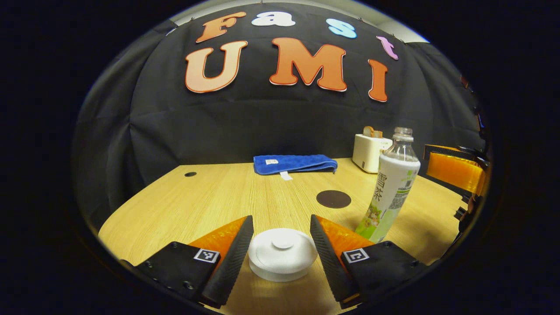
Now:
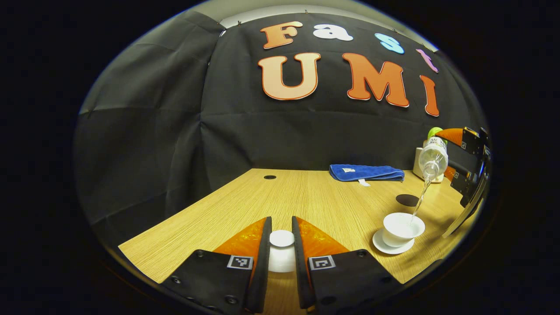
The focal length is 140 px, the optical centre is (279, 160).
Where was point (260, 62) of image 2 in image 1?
[187, 56]
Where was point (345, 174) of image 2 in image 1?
[266, 166]
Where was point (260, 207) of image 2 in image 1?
[166, 208]
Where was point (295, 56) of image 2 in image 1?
[222, 46]
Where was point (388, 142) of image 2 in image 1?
[319, 130]
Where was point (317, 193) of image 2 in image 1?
[226, 191]
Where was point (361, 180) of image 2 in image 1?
[283, 173]
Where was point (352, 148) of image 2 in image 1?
[275, 138]
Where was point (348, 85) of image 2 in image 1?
[272, 71]
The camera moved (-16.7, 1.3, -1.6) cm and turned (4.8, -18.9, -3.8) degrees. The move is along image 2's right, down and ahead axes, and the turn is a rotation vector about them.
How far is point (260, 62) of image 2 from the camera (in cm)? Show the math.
In image 1: (187, 56)
Lens distortion: too large to triangulate
Depth by eye ~ 58.6 cm
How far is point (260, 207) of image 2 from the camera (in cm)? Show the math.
In image 1: (166, 208)
Lens distortion: too large to triangulate
Depth by eye ~ 35.9 cm
